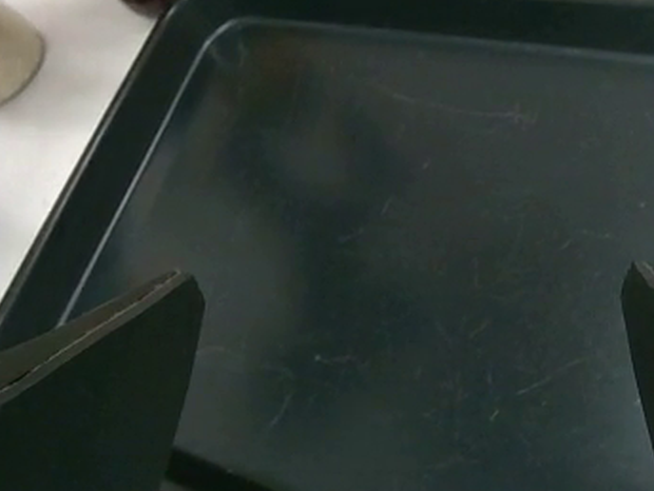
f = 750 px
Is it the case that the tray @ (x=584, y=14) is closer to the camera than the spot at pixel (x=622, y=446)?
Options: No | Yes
No
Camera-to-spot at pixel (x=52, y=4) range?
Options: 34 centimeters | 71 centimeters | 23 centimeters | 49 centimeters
49 centimeters
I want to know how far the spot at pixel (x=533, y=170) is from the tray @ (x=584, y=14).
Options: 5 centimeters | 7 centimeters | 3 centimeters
7 centimeters
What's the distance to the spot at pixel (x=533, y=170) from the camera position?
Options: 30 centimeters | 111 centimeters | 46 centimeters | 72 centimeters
30 centimeters
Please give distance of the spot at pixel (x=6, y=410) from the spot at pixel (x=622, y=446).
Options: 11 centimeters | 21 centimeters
21 centimeters
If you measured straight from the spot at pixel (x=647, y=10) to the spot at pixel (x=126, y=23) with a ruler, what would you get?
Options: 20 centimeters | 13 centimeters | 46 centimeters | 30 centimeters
30 centimeters
